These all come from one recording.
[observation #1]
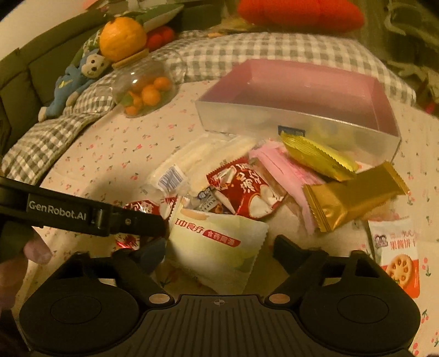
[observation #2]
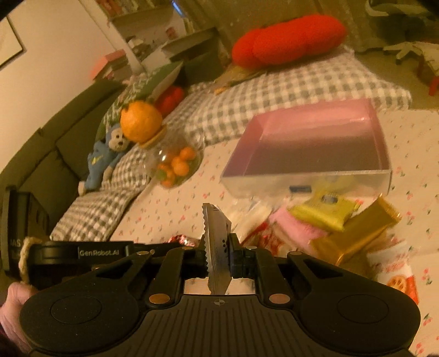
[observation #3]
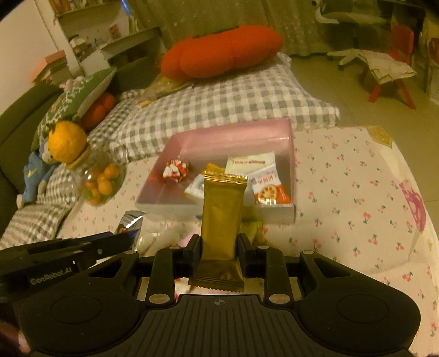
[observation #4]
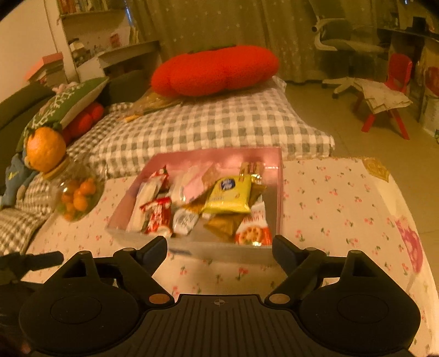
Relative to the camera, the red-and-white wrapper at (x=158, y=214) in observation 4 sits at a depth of 28.6 centimetres.
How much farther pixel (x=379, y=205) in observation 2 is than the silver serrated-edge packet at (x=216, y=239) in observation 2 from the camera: 7.6 centimetres.
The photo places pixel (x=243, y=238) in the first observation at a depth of 14.2 centimetres.
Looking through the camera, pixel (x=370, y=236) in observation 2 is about 16.3 centimetres away.
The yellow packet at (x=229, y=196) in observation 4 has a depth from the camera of 26.3 centimetres.
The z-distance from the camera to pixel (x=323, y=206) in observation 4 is 28.7 centimetres.
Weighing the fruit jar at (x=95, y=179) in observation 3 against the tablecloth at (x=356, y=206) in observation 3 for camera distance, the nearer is the tablecloth.
